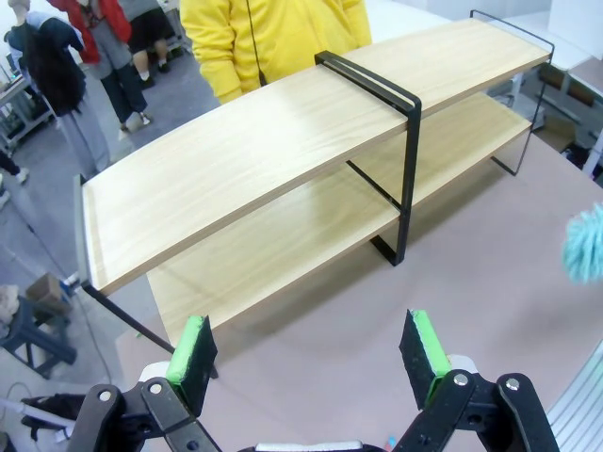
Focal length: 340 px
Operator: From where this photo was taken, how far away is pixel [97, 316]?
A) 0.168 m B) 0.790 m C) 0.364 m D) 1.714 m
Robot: D
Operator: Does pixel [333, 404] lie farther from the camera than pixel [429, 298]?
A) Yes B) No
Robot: B
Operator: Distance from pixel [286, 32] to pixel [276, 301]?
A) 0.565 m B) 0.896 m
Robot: A
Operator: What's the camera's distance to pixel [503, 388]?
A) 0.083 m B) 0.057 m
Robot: A
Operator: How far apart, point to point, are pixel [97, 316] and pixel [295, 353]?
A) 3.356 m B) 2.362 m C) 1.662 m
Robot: C
